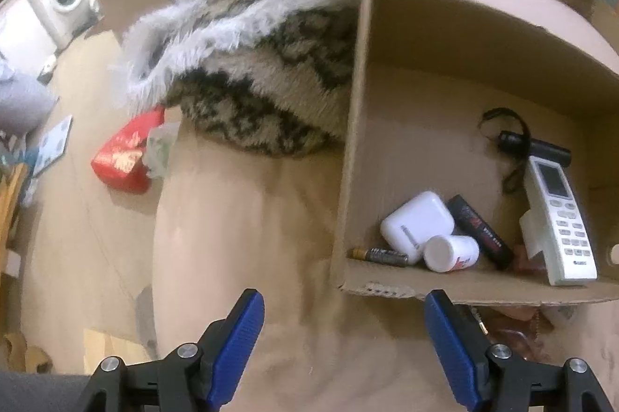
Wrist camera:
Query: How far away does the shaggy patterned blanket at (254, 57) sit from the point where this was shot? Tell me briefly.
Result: Somewhere near 20.0 centimetres.
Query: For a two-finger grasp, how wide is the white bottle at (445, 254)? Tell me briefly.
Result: roughly 2.4 centimetres
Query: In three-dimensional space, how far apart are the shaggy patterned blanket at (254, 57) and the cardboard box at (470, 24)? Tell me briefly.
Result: About 16.7 centimetres.
